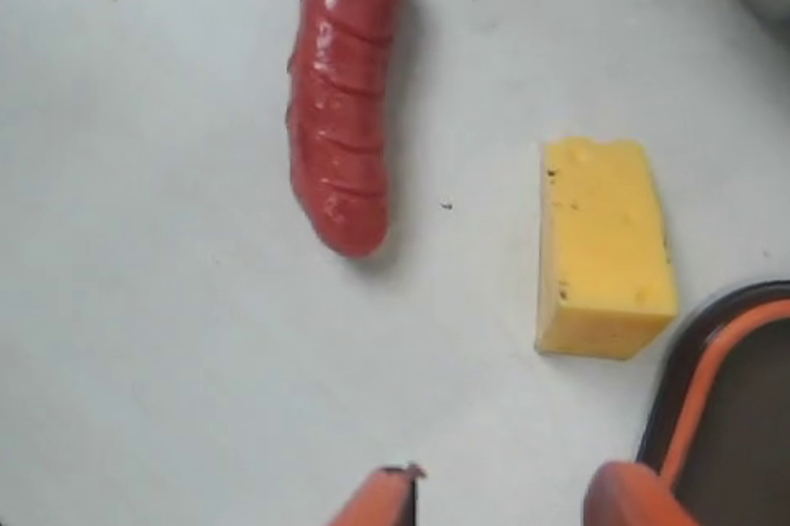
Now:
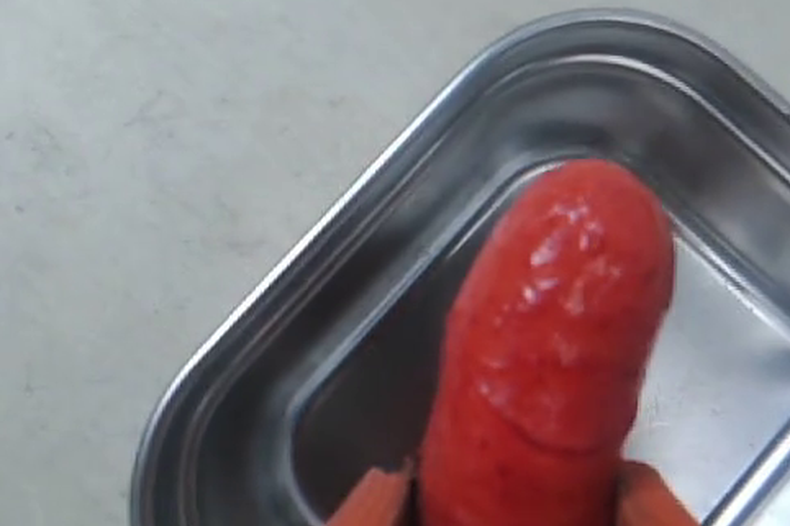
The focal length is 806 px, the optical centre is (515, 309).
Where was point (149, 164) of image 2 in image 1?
out of view
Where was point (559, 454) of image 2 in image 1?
moved
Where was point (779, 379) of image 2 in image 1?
out of view
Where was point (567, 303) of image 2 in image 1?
moved
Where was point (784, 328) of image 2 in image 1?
out of view
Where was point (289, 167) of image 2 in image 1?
out of view
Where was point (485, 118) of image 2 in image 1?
out of view
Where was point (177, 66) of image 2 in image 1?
out of view
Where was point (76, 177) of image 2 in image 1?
out of view
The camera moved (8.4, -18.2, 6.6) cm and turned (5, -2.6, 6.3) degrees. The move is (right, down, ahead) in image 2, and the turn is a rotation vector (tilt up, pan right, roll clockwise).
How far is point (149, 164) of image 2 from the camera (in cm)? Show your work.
Same point in image 1: out of view, so can't triangulate
Estimated depth ≈ 20.7 cm
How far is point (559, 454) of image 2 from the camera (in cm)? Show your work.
Same point in image 1: it moved, so can't triangulate
Estimated depth ≈ 9.4 cm
